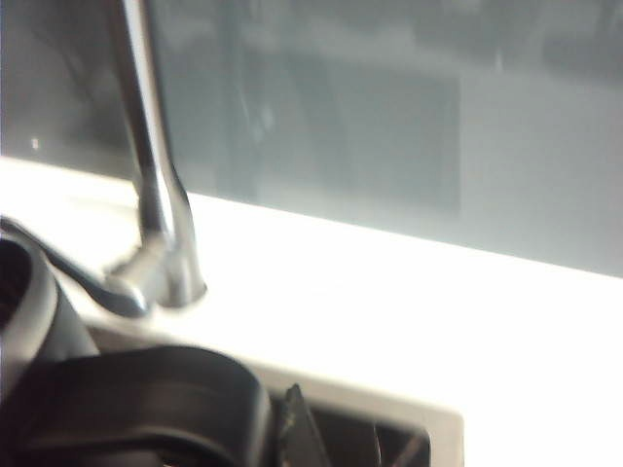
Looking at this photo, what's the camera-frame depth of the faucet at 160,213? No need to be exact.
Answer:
32 centimeters
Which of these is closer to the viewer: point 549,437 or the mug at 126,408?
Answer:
the mug at 126,408
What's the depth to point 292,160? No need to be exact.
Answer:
37 centimeters
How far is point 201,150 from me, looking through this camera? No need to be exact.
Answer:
38 centimeters
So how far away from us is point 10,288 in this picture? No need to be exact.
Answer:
8 centimeters
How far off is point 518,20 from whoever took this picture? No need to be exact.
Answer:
27 centimeters
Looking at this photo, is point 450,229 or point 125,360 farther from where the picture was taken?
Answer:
point 450,229
